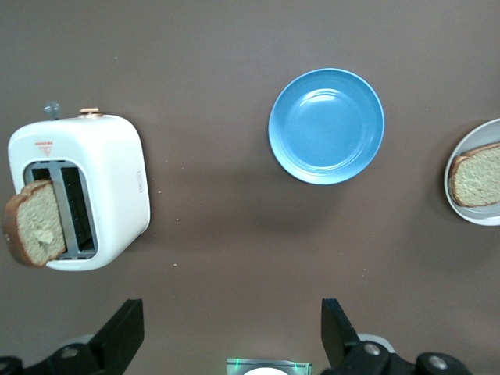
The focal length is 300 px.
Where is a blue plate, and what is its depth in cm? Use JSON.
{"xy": [326, 125], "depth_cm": 53.9}
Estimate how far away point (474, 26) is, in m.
0.49
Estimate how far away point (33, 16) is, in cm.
50.8
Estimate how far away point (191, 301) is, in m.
0.65
